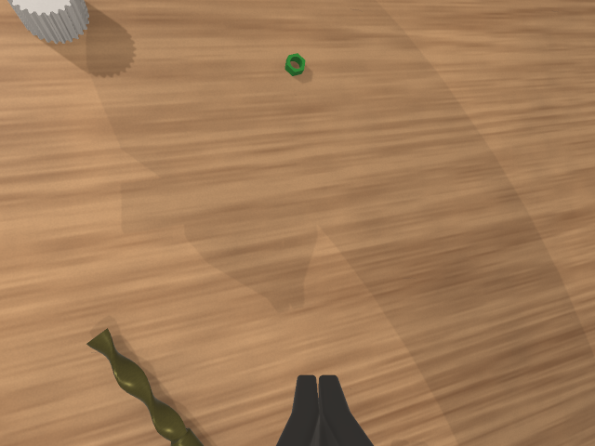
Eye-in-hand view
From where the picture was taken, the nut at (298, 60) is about 20 cm away.
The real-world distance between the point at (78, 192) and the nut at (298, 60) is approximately 13 cm.
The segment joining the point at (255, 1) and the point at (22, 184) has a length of 15 cm.
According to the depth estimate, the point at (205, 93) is 19 cm from the camera.
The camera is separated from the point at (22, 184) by 16 cm.
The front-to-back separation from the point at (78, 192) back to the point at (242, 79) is 3 cm.
